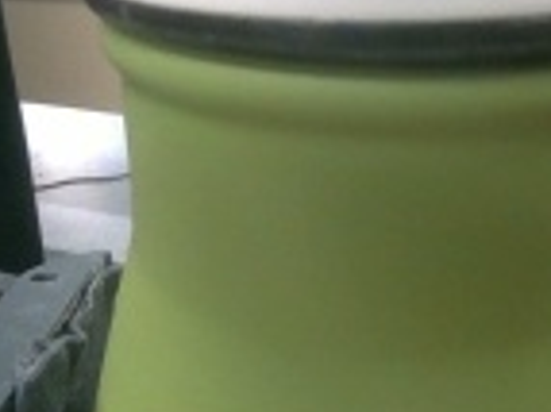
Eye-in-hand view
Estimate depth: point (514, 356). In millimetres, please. It's roughly 65 millimetres from the lens.
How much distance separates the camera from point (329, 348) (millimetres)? About 64 millimetres.
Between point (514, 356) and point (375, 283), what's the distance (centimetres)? Straight line: 1.3 centimetres.
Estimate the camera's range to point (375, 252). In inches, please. 2.4 inches, roughly.
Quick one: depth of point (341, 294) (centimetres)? It's roughly 6.2 centimetres from the lens.
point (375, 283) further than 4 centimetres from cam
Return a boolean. True
